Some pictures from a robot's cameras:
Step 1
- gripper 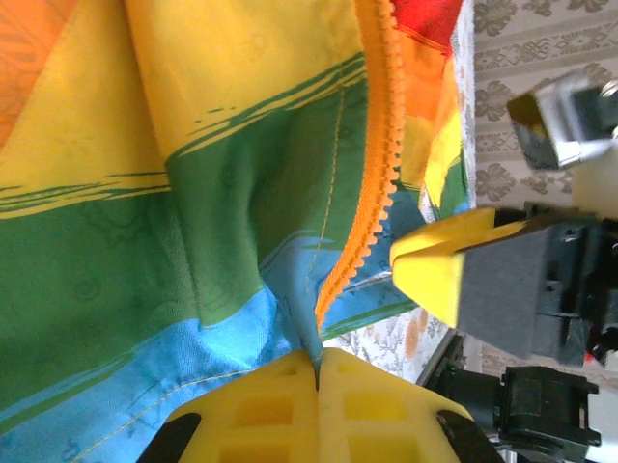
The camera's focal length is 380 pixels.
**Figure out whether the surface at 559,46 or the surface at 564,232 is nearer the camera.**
The surface at 564,232.

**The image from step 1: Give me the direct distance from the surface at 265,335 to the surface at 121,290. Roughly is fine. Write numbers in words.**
Seven centimetres.

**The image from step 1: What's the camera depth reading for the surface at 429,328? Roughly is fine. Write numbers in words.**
Forty-three centimetres.

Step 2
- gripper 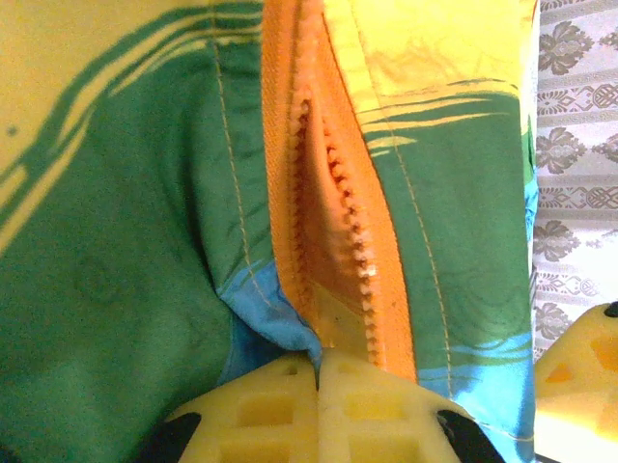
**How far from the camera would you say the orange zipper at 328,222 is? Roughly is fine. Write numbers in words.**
Eight centimetres.

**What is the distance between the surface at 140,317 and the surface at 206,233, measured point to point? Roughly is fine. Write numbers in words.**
Two centimetres.

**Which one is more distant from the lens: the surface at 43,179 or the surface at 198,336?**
The surface at 198,336.

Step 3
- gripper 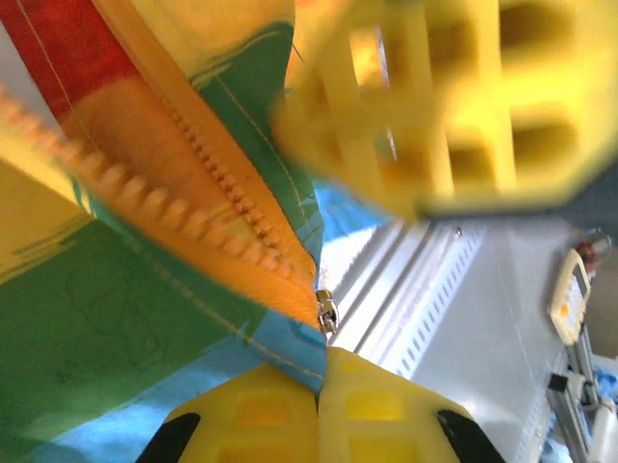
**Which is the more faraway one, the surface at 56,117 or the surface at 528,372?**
The surface at 528,372.

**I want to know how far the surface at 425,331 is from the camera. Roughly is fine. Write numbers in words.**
Thirty-six centimetres.

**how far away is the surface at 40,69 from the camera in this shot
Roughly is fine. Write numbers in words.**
Thirteen centimetres.

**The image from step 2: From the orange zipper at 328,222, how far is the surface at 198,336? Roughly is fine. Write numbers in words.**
Three centimetres.

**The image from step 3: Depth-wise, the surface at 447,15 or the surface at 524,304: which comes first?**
The surface at 447,15.

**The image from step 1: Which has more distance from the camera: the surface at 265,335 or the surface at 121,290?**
The surface at 265,335.

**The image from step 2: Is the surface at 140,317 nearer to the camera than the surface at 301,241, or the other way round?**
The surface at 140,317.

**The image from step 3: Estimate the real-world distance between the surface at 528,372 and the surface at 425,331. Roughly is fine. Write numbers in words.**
Thirty-three centimetres.

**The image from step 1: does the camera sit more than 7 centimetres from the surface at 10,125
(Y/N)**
Y.

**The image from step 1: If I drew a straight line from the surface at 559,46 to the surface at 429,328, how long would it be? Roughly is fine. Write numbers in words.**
Fifty-one centimetres.

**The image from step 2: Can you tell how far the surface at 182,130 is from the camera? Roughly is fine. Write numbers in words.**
Seven centimetres.

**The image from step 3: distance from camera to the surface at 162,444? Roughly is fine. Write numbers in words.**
Six centimetres.

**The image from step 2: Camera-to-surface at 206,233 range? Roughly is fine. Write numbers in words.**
Seven centimetres.

